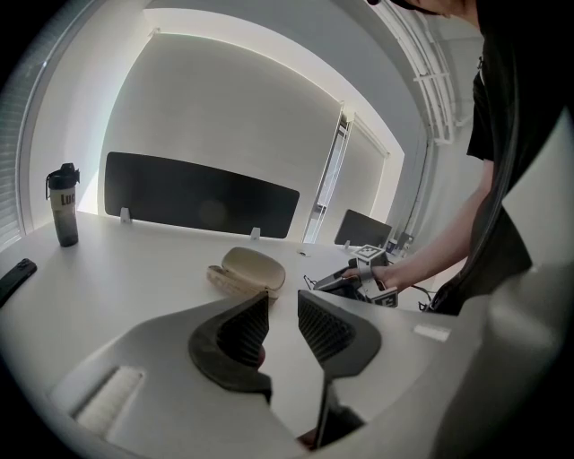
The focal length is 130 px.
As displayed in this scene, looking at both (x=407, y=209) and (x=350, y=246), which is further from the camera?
(x=407, y=209)

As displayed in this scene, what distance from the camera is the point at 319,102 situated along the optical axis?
2.207 feet

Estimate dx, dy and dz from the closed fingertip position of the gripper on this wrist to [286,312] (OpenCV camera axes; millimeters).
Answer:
(-7, 133, 155)

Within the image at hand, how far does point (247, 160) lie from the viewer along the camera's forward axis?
0.628 meters

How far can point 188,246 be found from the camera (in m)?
0.368

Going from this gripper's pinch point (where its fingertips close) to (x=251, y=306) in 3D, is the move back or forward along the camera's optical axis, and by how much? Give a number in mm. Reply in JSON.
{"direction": "back", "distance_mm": 25}

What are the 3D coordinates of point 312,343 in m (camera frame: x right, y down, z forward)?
(0.021, 0.092, 0.086)

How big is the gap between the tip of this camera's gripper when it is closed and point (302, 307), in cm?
1.7

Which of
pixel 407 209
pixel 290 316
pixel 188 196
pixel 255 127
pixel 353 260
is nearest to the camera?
pixel 290 316

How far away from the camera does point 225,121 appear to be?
0.514 metres

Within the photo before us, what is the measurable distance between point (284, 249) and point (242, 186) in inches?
12.24

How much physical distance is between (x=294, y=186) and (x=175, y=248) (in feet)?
2.227

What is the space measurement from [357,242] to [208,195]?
39.04 inches

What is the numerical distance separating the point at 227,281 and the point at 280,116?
803 millimetres

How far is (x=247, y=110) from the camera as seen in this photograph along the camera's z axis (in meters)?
0.535

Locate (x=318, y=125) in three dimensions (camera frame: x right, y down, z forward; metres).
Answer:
(0.209, -0.649, 0.728)

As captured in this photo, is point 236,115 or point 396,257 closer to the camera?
point 236,115

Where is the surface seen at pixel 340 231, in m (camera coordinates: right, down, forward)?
(0.344, 0.031, 0.819)

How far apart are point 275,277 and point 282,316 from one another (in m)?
0.098

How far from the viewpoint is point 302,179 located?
0.811 m

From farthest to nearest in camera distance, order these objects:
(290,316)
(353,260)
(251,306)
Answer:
(353,260) > (290,316) > (251,306)

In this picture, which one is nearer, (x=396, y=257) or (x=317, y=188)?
(x=317, y=188)

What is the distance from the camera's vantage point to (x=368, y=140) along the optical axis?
103.0cm

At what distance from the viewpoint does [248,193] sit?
0.502 m

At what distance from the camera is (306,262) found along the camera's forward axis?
527 mm

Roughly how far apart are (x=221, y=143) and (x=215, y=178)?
25.9 cm

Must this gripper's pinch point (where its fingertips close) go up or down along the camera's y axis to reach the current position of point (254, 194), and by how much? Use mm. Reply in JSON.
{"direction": "up", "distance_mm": 179}
